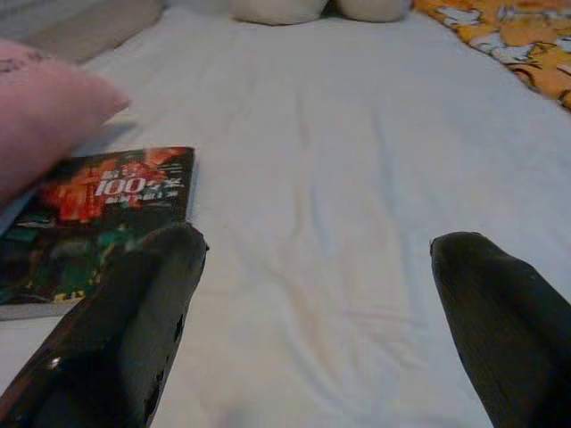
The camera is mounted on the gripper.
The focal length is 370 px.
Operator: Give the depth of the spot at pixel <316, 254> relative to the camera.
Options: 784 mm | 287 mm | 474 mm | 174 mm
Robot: 287 mm
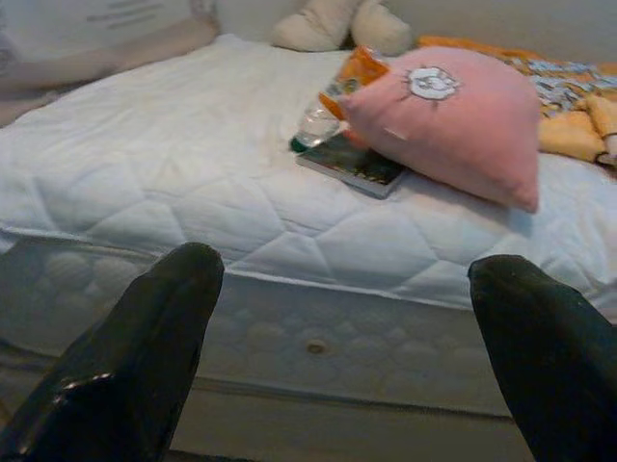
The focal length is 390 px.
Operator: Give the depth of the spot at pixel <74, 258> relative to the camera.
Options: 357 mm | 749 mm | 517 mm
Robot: 517 mm
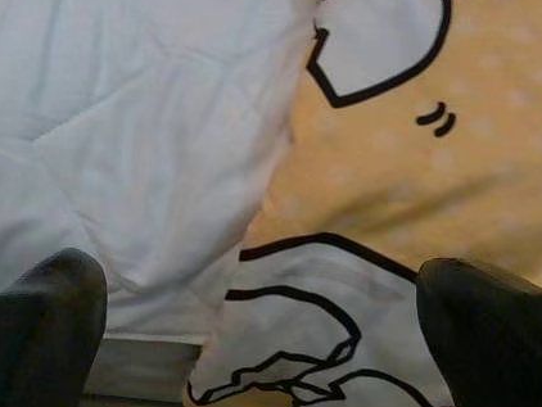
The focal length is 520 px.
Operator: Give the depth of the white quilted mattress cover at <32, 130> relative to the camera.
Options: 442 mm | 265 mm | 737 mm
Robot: 265 mm
